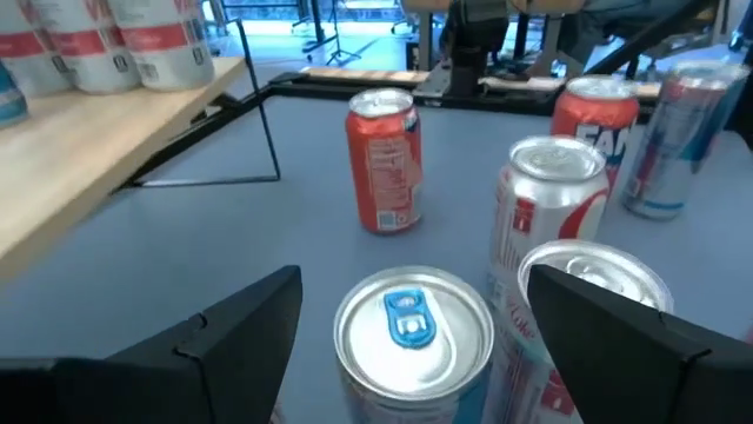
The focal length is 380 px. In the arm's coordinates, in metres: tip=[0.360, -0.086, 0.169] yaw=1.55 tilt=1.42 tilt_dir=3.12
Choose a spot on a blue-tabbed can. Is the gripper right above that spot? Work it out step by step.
Blue-tabbed can: pixel (412, 342)
Spot straight below the gripper: (413, 338)
Error right in the picture ≈ 0.000 m
Error up in the picture ≈ -0.001 m
Picture right, in the arm's axes = (cos(yaw), sin(yaw)) = (cos(1.55), sin(1.55)) = (0.021, 1.000)
Picture up, in the arm's axes = (-sin(yaw), cos(yaw)) = (-1.000, 0.021)
Move = error right × picture right + error up × picture up = 0.000 × (0.021, 1.000) + (-0.001) × (-1.000, 0.021) = (0.001, 0.000) m
New position = tip + move = (0.360, -0.086) + (0.001, 0.000) = (0.361, -0.086) m
Length of the move = √(0.001² + 0.000²) = 0.001 m
Lined up (within 0.02 m)? 0.001 < 0.02, so yes
